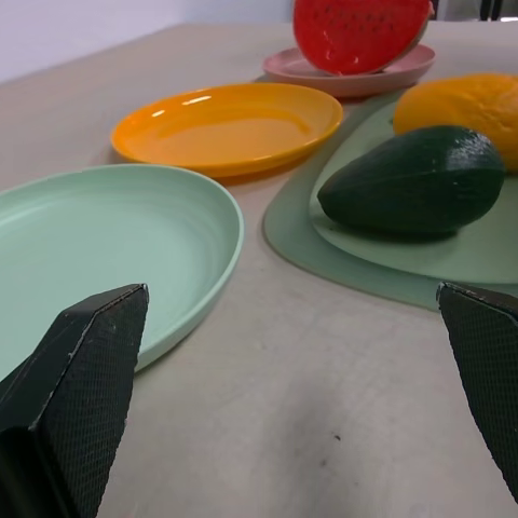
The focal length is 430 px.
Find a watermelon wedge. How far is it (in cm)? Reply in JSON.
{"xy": [344, 37], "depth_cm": 44.7}
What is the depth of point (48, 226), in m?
0.269
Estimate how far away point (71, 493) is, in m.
0.063
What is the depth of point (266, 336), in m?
0.186
